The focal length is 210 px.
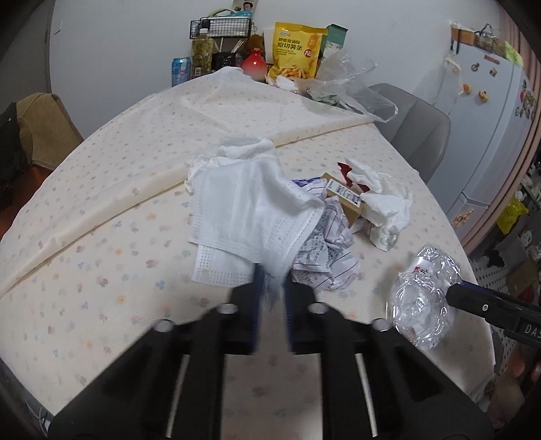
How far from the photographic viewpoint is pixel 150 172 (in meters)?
0.189

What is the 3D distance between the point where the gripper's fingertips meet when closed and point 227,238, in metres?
0.039

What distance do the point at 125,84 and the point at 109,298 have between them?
1.243m

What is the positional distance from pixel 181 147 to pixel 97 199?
145 mm

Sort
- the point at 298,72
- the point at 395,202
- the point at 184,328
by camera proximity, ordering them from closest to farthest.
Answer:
the point at 184,328
the point at 395,202
the point at 298,72

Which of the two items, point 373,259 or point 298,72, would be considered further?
point 298,72

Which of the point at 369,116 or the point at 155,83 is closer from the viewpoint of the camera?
the point at 369,116

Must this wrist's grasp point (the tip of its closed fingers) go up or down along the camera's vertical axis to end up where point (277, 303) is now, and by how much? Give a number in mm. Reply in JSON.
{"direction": "down", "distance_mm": 28}

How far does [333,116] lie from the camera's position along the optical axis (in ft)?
1.538

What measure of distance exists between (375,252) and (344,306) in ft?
0.239

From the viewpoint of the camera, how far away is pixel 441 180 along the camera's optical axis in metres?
0.894

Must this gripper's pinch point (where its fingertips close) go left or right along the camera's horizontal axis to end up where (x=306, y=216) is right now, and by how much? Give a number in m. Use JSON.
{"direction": "right", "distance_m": 0.021}

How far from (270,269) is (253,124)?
0.307 meters

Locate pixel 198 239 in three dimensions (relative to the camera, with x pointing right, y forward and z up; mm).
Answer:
(-57, 159, -18)

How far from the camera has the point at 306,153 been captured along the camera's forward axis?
0.997 feet

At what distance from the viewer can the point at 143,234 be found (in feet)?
0.533

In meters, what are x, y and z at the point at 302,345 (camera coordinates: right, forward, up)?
(0.012, 0.064, -0.046)

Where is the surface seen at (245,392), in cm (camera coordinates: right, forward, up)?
(-1.5, 9.4, -10.8)

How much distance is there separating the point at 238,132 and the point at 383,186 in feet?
0.787

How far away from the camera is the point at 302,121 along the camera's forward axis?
0.399m

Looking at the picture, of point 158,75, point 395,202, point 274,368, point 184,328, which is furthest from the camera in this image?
point 158,75

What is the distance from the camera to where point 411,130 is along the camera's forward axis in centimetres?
61.8

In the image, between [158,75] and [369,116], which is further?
[158,75]

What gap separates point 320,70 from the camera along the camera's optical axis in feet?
1.542

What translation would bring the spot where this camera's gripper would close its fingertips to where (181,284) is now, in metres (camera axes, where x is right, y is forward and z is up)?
(-0.066, 0.009, -0.015)

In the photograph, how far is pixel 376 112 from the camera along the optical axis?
0.505 meters

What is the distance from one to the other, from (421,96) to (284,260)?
4.471ft
